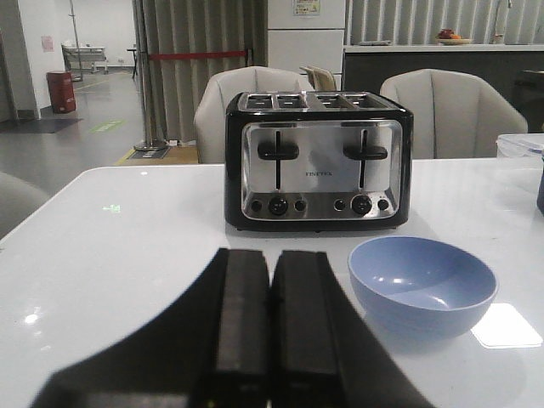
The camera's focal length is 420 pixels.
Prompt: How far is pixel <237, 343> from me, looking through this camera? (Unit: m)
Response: Pixel <237, 343> sits about 0.079 m away.

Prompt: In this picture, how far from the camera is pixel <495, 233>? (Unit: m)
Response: The depth is 0.600 m.

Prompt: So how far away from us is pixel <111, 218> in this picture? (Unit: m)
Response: Maybe 0.655 m.

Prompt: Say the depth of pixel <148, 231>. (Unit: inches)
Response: Close to 24.0 in.

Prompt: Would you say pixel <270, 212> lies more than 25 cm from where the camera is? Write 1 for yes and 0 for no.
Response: 1

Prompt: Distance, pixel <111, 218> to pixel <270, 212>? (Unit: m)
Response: They're about 0.262 m apart.

